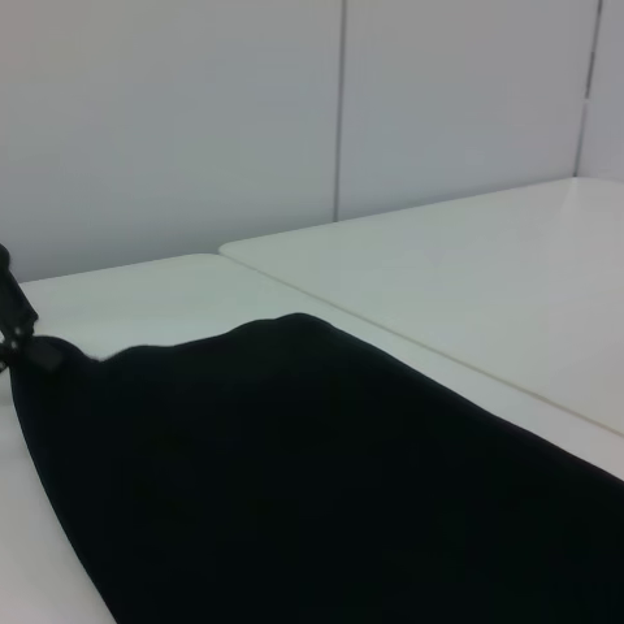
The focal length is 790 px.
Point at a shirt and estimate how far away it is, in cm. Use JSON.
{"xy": [320, 482], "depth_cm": 40.2}
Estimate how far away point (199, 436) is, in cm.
44.6
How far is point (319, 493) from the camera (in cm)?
39.4
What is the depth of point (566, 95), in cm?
104.9
